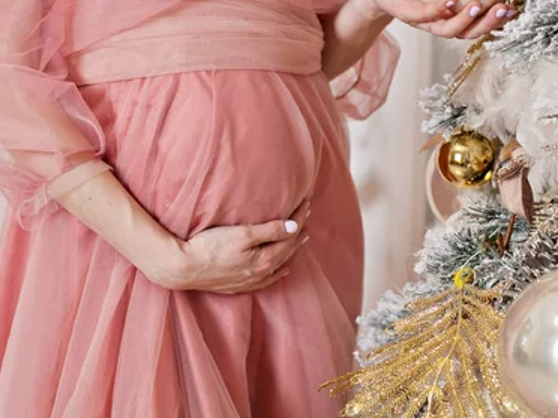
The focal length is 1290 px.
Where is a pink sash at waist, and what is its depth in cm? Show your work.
Position in the image: (206, 42)
Edges: (68, 57), (320, 27)
Size in the image = √((320 − 68)² + (57 − 27)²) = 254 px
Actual size ≈ 32.2 cm
Distance = focal length × actual size / size in the image = 1290 × 32.2 / 254 = 163.5 cm
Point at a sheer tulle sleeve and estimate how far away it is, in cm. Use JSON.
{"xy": [14, 81], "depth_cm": 157.9}
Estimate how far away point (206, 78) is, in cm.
162.5
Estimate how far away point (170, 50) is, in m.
1.61
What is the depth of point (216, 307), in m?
1.66
